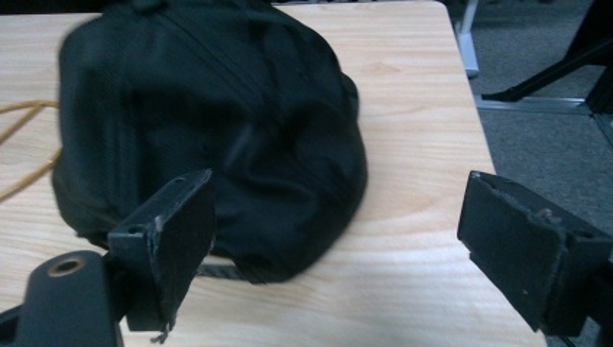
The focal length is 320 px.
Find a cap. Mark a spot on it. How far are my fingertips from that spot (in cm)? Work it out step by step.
Where the fingertips would meet: pixel (330, 191), depth: about 11.2 cm
Cap: pixel (210, 123), depth: about 14.4 cm
Ahead = object depth - fingertip depth = 14.4 - 11.2 = 3.2 cm
Right of the fingertips: about -5.3 cm
Down from the fingertips: about -2.9 cm
Straight-line distance = sqrt(ahead^2 + right^2 + down^2) = sqrt(3.2^2 + (-5.3)^2 + (-2.9)^2) = 6.8 cm
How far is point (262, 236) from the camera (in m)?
0.155
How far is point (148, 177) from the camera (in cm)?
14.6
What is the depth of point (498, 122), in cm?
111.2
